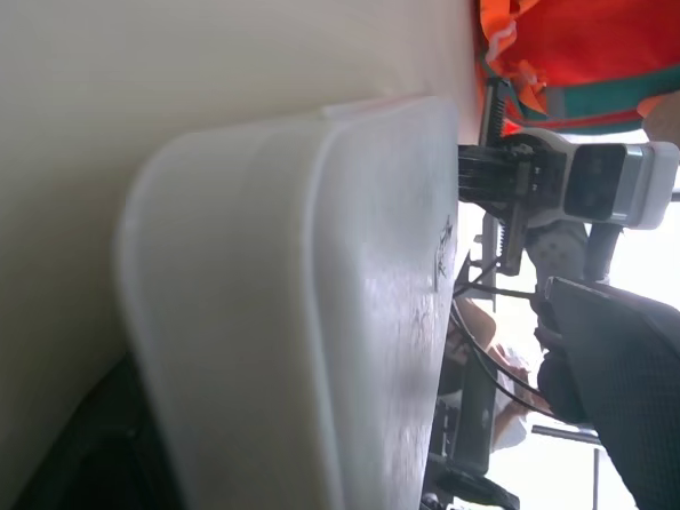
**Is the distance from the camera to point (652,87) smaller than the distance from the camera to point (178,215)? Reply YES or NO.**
NO

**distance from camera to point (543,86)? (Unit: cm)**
That's 52.5 centimetres.

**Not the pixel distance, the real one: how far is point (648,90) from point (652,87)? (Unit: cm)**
I get 0.5 centimetres.

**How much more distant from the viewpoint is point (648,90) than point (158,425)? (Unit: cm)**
Around 45.1 centimetres deeper.

